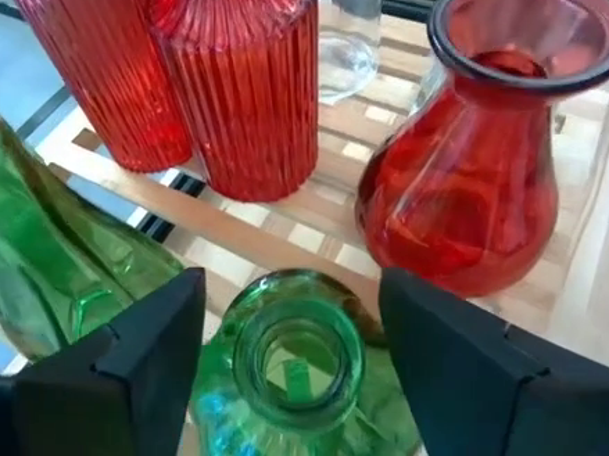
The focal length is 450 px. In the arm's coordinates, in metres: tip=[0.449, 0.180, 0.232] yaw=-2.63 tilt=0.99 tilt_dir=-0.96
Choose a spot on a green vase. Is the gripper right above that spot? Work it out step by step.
Green vase: pixel (297, 387)
Spot straight below the gripper: (325, 445)
Offset right in the picture ≈ -0.001 m
Offset up in the picture ≈ -0.026 m (measured in the arm's xy plane; from this camera angle, the point appears above the landing spot)
Picture right, in the arm's axes = (cos(yaw), sin(yaw)) = (cos(-2.63), sin(-2.63)) = (-0.872, -0.490)
Picture up, in the arm's axes = (-sin(yaw), cos(yaw)) = (0.490, -0.872)
Move = offset right * picture right + offset up * picture up = -0.001 * (-0.872, -0.490) + (-0.026) * (0.490, -0.872) = (-0.012, 0.023) m
New position = tip + move = (0.449, 0.180) + (-0.012, 0.023) = (0.437, 0.203) m
Length of the move = sqrt((-0.012)^2 + 0.023^2) = 0.026 m
Lined up (within 0.02 m)? 0.026 >= 0.02, so no
